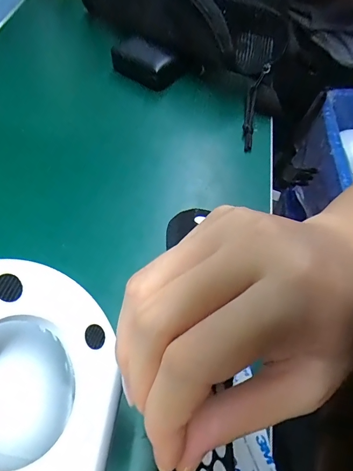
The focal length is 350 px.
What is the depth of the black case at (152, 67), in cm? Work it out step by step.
Edges: (112, 47), (178, 79)
Actual size ≈ 7.8 cm
Size in the image = √((178 - 112)² + (79 - 47)²) = 73 px
Depth = focal length × actual size / size in the image = 350 × 7.8 / 73 = 37.4 cm
